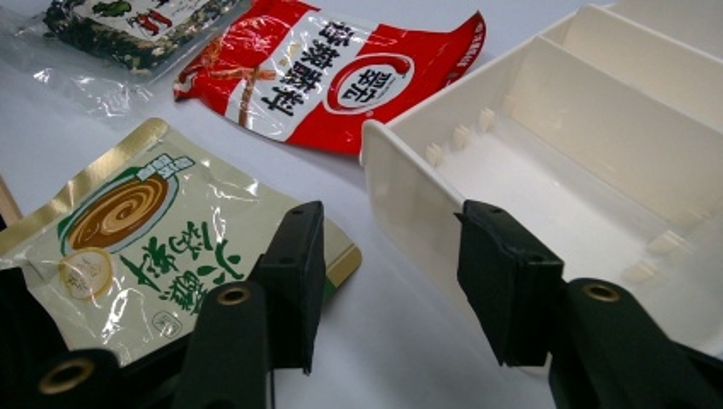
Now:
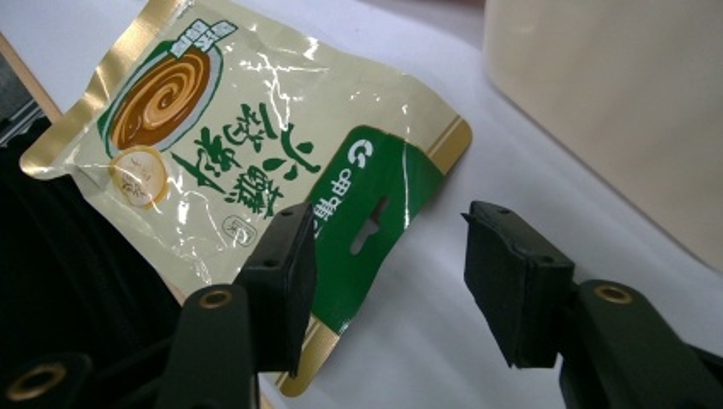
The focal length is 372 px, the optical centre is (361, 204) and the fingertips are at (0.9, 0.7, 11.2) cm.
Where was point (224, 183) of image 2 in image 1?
[161, 283]
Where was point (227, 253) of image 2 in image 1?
[152, 344]
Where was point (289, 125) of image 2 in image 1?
[223, 240]
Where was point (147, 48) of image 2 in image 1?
[117, 170]
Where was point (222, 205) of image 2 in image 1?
[156, 301]
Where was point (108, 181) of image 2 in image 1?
[54, 275]
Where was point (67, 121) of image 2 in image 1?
[28, 222]
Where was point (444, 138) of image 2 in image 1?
[339, 260]
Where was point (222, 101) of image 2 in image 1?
[172, 217]
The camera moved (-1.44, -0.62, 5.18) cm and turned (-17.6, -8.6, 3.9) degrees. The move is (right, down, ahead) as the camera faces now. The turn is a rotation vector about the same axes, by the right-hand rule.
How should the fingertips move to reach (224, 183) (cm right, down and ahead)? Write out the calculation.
Same point in image 1: (161, 283)
Lens distortion: small
Corrected for the turn = (161, 283) rotated by (17.6, 8.6, -3.9) degrees = (233, 177)
Parallax in x = 233 - 224 = 9 px, too small to triangulate
Estimated depth: about 16.1 cm
Right of the camera = (x - centre x) * depth / focal length = (224 - 361) * 16.1 / 372 = -5.9 cm
Down from the camera = (y - centre y) * depth / focal length = (183 - 204) * 16.1 / 372 = -0.9 cm
From the fingertips = (right, down, depth) - fingertips = (-5.9, -0.9, 16.1) - (0.9, 0.7, 11.2) = (-6.8, -1.6, 4.9) cm
Between the fingers? no
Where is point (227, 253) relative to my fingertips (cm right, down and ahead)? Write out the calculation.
Same point in image 1: (152, 344)
Lens distortion: small
Corrected for the turn = (152, 344) rotated by (17.6, 8.6, -3.9) degrees = (236, 229)
Parallax in y = 229 - 253 = -24 px
Pixels from centre = 229 - 204 = 25 px
Depth = (focal length * move down - pixels from centre * move ahead) / parallax = (372 * (-0.62) - 25 * 5.18) / (-24) = (-230.64 - 129.5) / (-24) = -360.14 / (-24) = 15.0 cm
Right of the camera = (x - centre x) * depth / focal length = (227 - 361) * 15.0 / 372 = -5.4 cm
Down from the camera = (y - centre y) * depth / focal length = (253 - 204) * 15.0 / 372 = 2.0 cm
From the fingertips = (right, down, depth) - fingertips = (-5.4, 2.0, 15.0) - (0.9, 0.7, 11.2) = (-6.3, 1.3, 3.8) cm
Between the fingers? no
